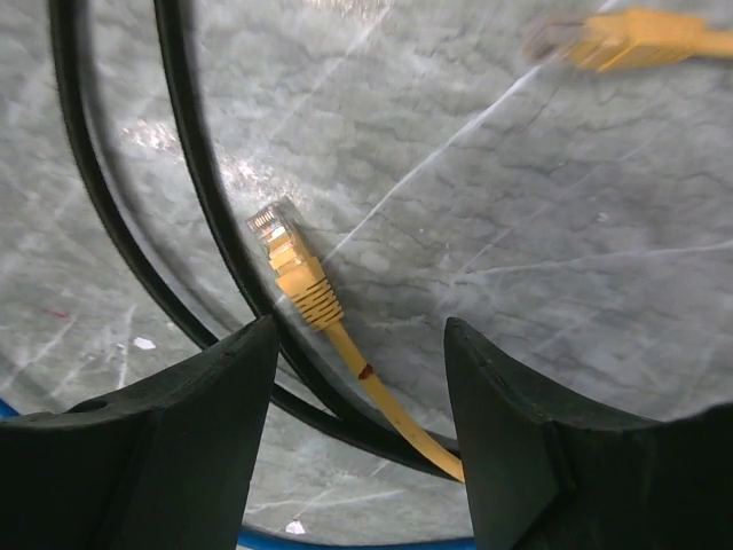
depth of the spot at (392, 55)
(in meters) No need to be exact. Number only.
0.13
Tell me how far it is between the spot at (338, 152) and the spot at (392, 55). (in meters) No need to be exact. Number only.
0.03
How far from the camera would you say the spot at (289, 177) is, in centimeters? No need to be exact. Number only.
15
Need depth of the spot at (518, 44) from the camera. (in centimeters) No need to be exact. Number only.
13
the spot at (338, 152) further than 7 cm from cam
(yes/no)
Yes
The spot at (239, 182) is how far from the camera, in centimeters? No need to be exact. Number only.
15
